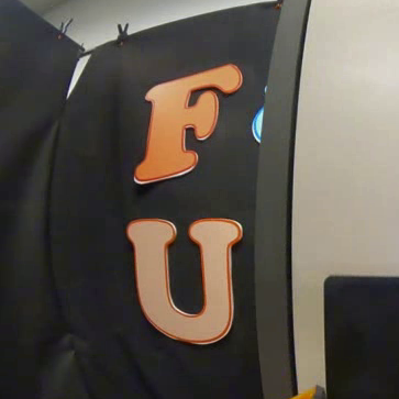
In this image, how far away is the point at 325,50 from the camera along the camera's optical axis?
0.523 ft

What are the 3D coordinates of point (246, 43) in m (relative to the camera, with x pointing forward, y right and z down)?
(0.852, 0.074, -0.453)

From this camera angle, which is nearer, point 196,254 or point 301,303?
point 301,303

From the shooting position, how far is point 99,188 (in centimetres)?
93.8

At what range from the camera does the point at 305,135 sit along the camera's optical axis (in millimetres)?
155

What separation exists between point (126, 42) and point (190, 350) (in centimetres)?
104.9

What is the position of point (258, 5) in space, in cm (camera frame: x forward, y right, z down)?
(88.8, 8.8, -62.2)

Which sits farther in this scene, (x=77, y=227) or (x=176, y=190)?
(x=77, y=227)

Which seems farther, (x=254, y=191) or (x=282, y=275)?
(x=254, y=191)

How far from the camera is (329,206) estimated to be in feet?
0.474

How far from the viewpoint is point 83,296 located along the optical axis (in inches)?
34.68

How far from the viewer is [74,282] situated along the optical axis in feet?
2.917

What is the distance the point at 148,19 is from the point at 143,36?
0.363 ft

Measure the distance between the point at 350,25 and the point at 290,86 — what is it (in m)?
0.050

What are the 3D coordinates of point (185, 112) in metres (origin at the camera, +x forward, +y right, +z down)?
(0.866, -0.050, -0.235)

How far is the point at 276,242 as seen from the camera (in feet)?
0.504

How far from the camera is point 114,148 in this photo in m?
0.950

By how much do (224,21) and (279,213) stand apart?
37.77 inches

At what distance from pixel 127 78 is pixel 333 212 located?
1011 millimetres

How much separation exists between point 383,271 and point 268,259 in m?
0.051

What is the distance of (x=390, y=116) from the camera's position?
13.9 centimetres

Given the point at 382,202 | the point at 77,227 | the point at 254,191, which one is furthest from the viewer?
the point at 77,227

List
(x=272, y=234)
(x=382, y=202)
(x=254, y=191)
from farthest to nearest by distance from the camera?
1. (x=254, y=191)
2. (x=272, y=234)
3. (x=382, y=202)
